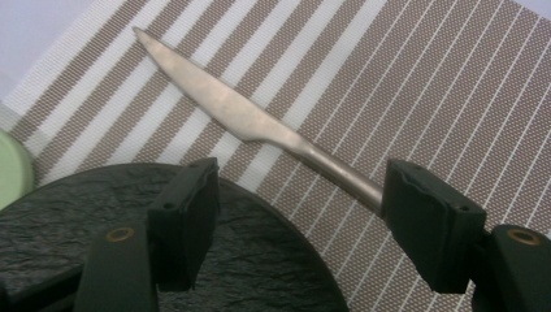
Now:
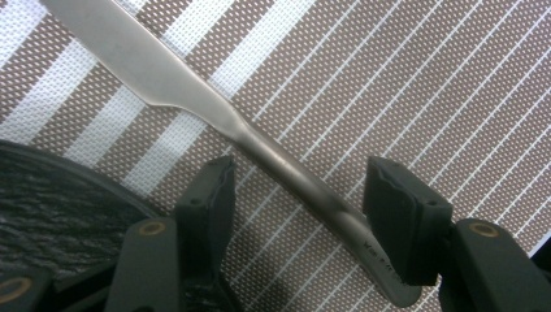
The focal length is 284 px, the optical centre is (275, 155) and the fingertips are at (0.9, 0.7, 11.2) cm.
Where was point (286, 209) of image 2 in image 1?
[345, 205]
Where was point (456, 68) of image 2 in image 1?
[459, 111]
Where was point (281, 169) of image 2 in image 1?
[336, 174]
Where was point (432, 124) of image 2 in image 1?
[451, 149]
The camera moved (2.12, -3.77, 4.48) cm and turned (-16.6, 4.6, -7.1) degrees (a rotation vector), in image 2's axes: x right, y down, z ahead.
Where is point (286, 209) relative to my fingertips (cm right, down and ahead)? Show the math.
In image 1: (345, 205)
Lens distortion: small
Corrected for the turn = (345, 205) rotated by (16.6, -4.6, 7.1) degrees = (319, 129)
Disparity in y = 129 − 209 = -80 px
Pixels from centre = 129 − 155 = -26 px
Depth = (focal length × move down − pixels from centre × move ahead) ÷ disparity = (284 × (-3.77) − (-26) × 4.48) ÷ (-80) = (-1070.68 − (-116.48)) ÷ (-80) = -954.2 ÷ (-80) = 11.9 cm
Right of the camera = (x − centre x) × depth ÷ focal length = (286 − 275) × 11.9 ÷ 284 = 0.5 cm
Down from the camera = (y − centre y) × depth ÷ focal length = (209 − 155) × 11.9 ÷ 284 = 2.3 cm
From the fingertips = (right, down, depth) − fingertips = (0.5, 2.3, 11.9) − (0.9, 0.7, 11.2) = (-0.4, 1.6, 0.7) cm
Would the fingertips close on that exact spot? maybe
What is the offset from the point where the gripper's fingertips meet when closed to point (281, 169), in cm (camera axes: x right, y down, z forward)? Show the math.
In image 1: (336, 174)
Lens distortion: small
Corrected for the turn = (336, 174) rotated by (16.6, -4.6, 7.1) degrees = (316, 97)
Disparity in y = 97 − 169 = -72 px
Pixels from centre = 97 − 155 = -58 px
Depth = (focal length × move down − pixels from centre × move ahead) ÷ disparity = (284 × (-3.77) − (-58) × 4.48) ÷ (-72) = (-1070.68 − (-259.84)) ÷ (-72) = -810.84 ÷ (-72) = 11.3 cm
Right of the camera = (x − centre x) × depth ÷ focal length = (281 − 275) × 11.3 ÷ 284 = 0.2 cm
Down from the camera = (y − centre y) × depth ÷ focal length = (169 − 155) × 11.3 ÷ 284 = 0.6 cm
From the fingertips = (right, down, depth) − fingertips = (0.2, 0.6, 11.3) − (0.9, 0.7, 11.2) = (-0.7, -0.1, 0.1) cm
Would the fingertips close on that exact spot? yes
